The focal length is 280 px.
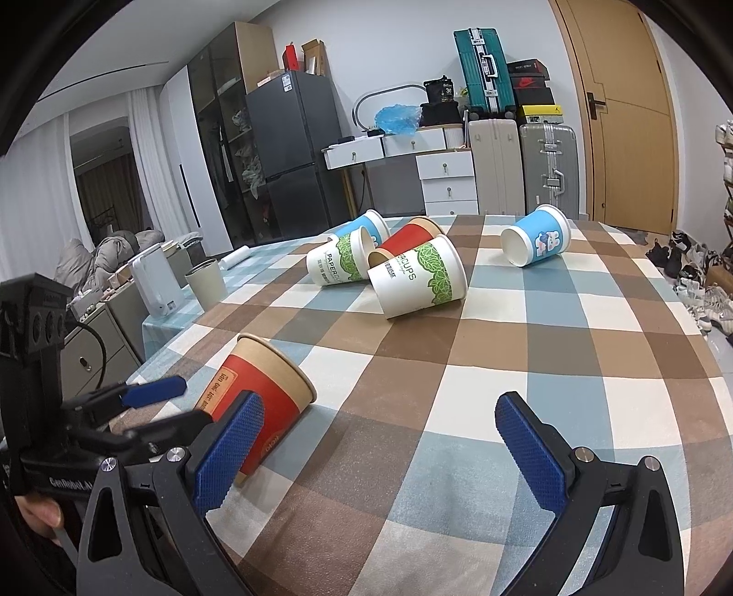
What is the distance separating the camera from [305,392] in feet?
0.62

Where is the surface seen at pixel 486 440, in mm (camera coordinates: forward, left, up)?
(162, -71, -81)

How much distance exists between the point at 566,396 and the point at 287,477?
20.9 cm

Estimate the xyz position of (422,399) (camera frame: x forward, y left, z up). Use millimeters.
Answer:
(204, -33, -63)

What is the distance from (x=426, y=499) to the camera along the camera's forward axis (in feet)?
0.45

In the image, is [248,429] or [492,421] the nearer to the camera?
[248,429]

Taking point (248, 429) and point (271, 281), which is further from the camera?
point (271, 281)

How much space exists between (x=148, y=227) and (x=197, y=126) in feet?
4.97

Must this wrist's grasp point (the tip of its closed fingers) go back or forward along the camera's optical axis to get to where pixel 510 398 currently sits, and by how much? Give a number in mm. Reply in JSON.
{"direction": "back", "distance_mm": 33}

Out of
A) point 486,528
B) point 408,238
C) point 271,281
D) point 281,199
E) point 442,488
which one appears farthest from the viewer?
point 281,199

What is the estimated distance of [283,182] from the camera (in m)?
2.16

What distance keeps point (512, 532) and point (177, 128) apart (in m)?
4.46

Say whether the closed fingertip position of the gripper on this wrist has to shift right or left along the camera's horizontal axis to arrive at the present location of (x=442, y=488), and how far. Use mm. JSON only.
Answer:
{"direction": "right", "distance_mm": 37}

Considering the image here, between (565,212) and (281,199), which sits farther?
(281,199)

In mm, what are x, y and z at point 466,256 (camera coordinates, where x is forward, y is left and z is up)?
(411, -135, 91)

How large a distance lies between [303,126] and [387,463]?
233.7cm

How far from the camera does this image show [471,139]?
140.7cm

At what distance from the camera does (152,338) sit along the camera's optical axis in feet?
2.52

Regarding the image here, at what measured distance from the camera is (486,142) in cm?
137.6

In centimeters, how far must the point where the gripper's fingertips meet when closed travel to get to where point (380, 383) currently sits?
10.0

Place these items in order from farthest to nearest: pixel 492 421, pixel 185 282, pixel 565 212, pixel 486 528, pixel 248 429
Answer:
pixel 565 212
pixel 185 282
pixel 492 421
pixel 486 528
pixel 248 429

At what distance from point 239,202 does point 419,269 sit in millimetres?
3308

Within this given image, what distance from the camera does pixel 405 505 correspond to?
0.447 feet

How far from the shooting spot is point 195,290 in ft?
1.87

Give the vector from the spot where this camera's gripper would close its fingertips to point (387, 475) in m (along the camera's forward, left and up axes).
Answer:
(0.027, -0.005, -0.063)

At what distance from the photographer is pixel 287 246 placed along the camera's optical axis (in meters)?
1.09

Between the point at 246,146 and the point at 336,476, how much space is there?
317.6 centimetres
